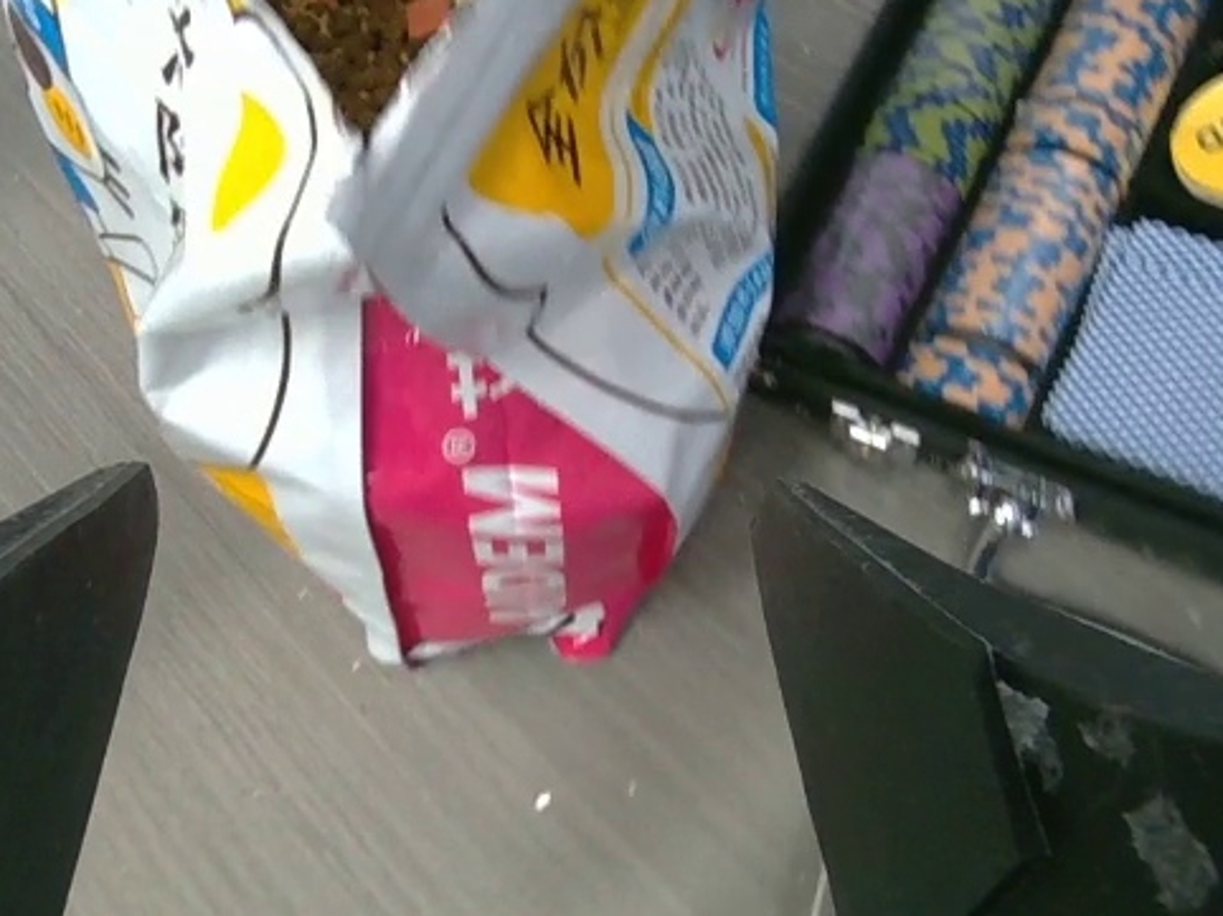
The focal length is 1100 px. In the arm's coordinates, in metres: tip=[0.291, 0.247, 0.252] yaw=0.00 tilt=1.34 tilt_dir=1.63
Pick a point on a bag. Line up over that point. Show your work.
Bag: at (447, 308)
Spot straight below the gripper: (642, 738)
Gap right in the picture ~ -0.005 m
Gap up in the picture ~ 0.039 m
Picture right, in the arm's axes = (cos(yaw), sin(yaw)) = (cos(0.00), sin(0.00)) = (1.000, 0.000)
Picture up, in the arm's axes = (-sin(yaw), cos(yaw)) = (0.000, 1.000)
Move = gap right * picture right + gap up * picture up = -0.005 * (1.000, 0.000) + 0.039 * (0.000, 1.000) = (-0.005, 0.039) m
Target = tip + move = (0.291, 0.247) + (-0.005, 0.039) = (0.286, 0.286) m
Distance to move = sqrt((-0.005)**2 + 0.039**2) = 0.039 m
Already lined up (within 0.02 m)? 0.039 >= 0.02, so no
